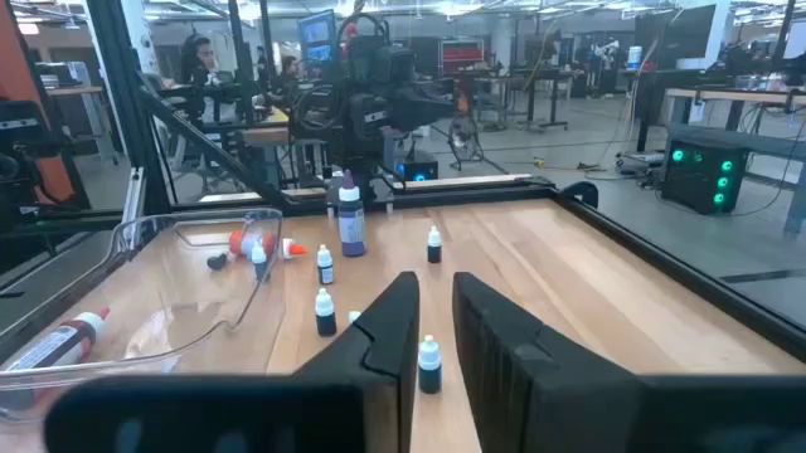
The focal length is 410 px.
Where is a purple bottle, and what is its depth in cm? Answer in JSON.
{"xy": [350, 206], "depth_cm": 56.2}
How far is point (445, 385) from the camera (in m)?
0.338
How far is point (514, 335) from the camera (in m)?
0.070
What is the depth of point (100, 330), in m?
0.405
